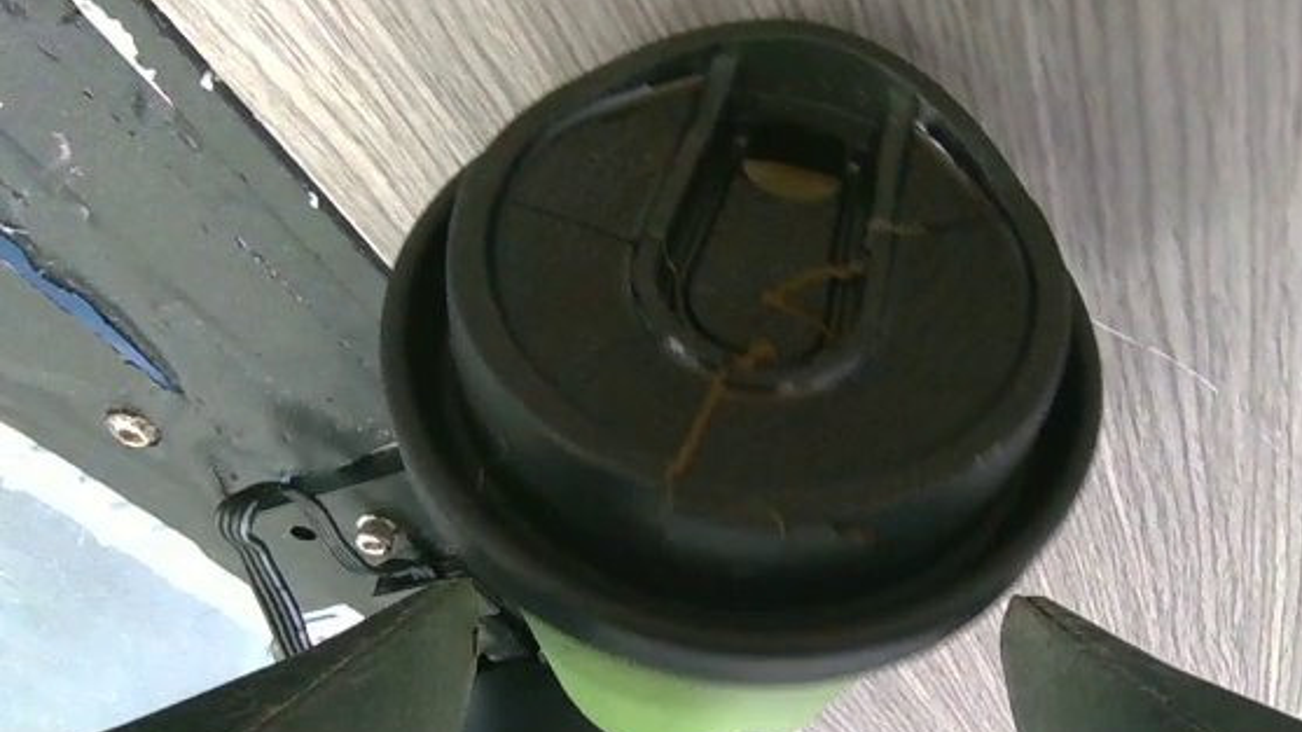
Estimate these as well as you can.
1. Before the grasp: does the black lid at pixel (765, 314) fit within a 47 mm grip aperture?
No.
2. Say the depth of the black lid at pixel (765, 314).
Around 10.6 cm.
